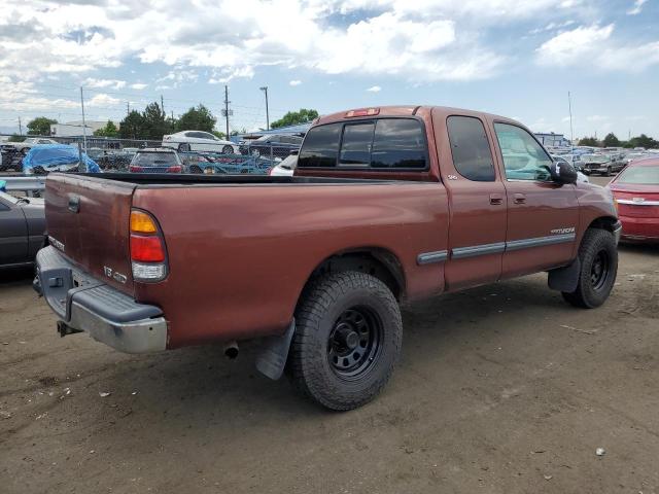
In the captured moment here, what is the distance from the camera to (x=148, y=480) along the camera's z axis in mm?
2654

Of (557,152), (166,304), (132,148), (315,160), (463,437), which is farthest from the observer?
(557,152)

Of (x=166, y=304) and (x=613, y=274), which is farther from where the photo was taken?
(x=613, y=274)

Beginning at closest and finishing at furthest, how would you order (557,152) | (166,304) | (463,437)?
(166,304)
(463,437)
(557,152)

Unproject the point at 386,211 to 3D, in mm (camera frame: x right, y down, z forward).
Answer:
(364, -226, 3375)

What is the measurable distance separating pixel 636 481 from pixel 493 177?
2361 millimetres

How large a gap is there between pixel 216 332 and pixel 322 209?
2.99 ft

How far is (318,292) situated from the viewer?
123 inches

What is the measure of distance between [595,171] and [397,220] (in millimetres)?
36501

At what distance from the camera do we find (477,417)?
328cm

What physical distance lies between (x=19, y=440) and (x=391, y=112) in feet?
11.0

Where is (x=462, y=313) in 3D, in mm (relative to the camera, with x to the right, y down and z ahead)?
(1359, 677, 5398)

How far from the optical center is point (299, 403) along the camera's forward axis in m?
3.46

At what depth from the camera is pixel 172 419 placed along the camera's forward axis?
328 centimetres

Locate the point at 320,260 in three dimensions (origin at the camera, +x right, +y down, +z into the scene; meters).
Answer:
(-0.05, 0.08, 3.05)

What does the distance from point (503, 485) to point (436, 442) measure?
1.53 ft

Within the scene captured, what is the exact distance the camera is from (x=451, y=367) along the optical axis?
13.3ft

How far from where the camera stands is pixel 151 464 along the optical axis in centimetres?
279

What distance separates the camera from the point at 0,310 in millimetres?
5488

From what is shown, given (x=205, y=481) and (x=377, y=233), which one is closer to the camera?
(x=205, y=481)

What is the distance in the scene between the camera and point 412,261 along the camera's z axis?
11.7ft

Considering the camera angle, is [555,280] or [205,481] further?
[555,280]

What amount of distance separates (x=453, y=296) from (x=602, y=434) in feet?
9.77
